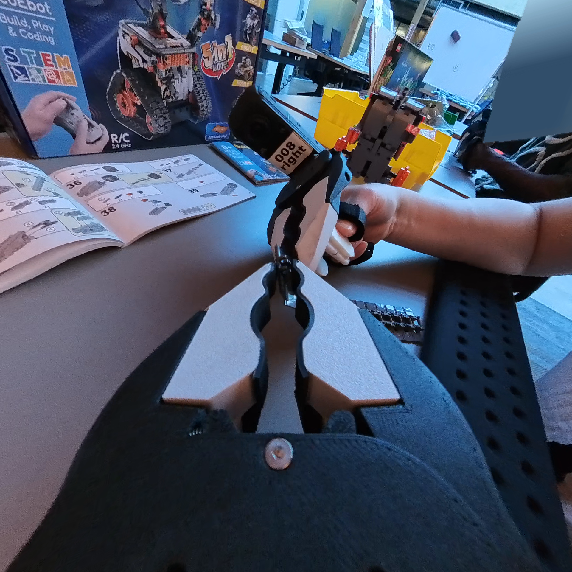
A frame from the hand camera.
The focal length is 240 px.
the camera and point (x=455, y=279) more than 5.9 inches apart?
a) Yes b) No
a

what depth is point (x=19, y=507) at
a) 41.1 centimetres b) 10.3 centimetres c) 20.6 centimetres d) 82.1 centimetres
b

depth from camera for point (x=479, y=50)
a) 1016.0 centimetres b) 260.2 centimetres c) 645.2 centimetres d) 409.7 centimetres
b

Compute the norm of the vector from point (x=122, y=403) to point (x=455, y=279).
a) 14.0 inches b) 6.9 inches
a

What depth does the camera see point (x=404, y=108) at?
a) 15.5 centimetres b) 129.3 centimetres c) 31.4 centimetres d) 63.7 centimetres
c

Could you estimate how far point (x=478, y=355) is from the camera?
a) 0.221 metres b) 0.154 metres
a

